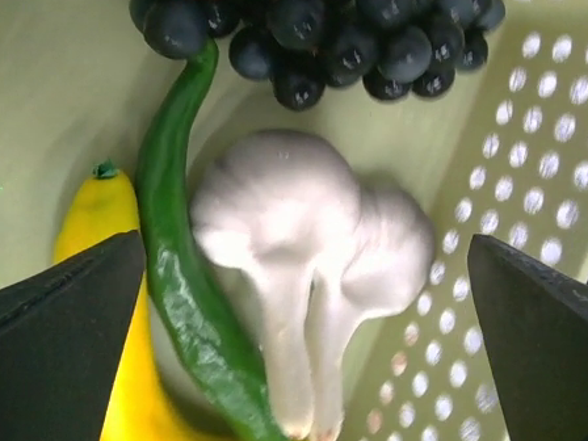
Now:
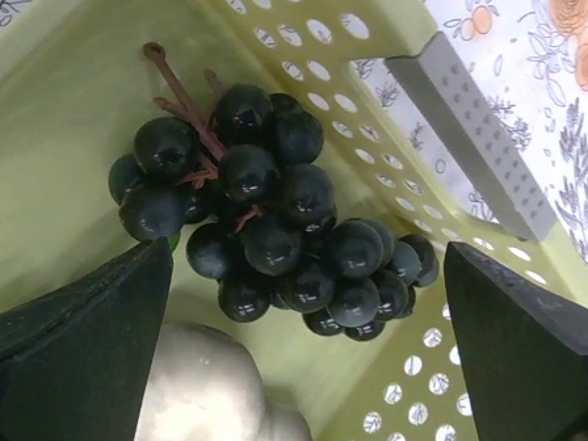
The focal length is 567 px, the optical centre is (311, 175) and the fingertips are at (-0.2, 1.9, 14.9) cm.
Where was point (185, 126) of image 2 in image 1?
out of view
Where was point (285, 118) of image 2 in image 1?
out of view
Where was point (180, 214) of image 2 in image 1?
[203, 23]
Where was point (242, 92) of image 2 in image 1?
out of view
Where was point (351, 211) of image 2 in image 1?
out of view
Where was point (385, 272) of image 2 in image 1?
[433, 17]
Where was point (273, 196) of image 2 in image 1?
out of view
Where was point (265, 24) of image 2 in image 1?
out of view
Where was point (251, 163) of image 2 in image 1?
out of view
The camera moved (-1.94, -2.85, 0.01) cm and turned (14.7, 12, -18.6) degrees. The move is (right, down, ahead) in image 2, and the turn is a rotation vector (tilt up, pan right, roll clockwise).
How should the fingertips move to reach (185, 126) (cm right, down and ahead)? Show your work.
Same point in image 1: out of view, so can't triangulate
Depth by eye: about 16.9 cm
Right of the camera = (x - centre x) * depth / focal length = (185 - 311) * 16.9 / 567 = -3.8 cm
Down from the camera = (y - centre y) * depth / focal length = (126 - 175) * 16.9 / 567 = -1.5 cm
Offset = (right, down, depth) - fingertips = (-3.8, -1.5, 16.9) - (-0.2, 1.9, 14.9) = (-3.6, -3.4, 2.0) cm
Would the fingertips close on that exact spot? no
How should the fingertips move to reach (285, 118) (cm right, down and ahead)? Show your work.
Same point in image 1: out of view, so can't triangulate
Depth by eye: about 17.6 cm
Right of the camera = (x - centre x) * depth / focal length = (285 - 311) * 17.6 / 567 = -0.8 cm
Down from the camera = (y - centre y) * depth / focal length = (118 - 175) * 17.6 / 567 = -1.8 cm
Offset = (right, down, depth) - fingertips = (-0.8, -1.8, 17.6) - (-0.2, 1.9, 14.9) = (-0.6, -3.7, 2.7) cm
Would the fingertips close on that exact spot? no
